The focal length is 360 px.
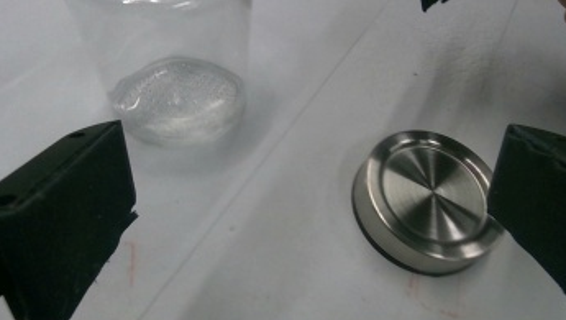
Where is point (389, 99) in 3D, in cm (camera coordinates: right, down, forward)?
(6.8, -3.9, 22.8)

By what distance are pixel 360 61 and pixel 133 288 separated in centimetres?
19.3

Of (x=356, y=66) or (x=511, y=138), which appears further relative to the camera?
(x=356, y=66)

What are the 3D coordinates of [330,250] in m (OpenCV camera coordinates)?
(0.023, 0.043, 0.168)

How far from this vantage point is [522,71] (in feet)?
0.859

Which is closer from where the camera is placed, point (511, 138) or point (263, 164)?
point (511, 138)

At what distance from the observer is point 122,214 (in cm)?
8.1

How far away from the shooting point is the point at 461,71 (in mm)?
253

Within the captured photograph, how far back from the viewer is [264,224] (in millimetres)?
171

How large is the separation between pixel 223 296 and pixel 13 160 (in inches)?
4.85

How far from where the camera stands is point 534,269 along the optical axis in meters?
0.175

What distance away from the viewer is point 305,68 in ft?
0.768

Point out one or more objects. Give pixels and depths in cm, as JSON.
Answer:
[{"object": "lid", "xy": [424, 199], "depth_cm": 16.8}, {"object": "jar", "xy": [163, 51], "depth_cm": 22.6}]

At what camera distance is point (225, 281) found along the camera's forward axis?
15.4 cm

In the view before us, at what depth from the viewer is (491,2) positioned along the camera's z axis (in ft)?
1.017

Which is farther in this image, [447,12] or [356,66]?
[447,12]

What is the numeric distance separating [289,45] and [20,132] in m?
0.165

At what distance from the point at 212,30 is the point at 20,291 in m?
0.213
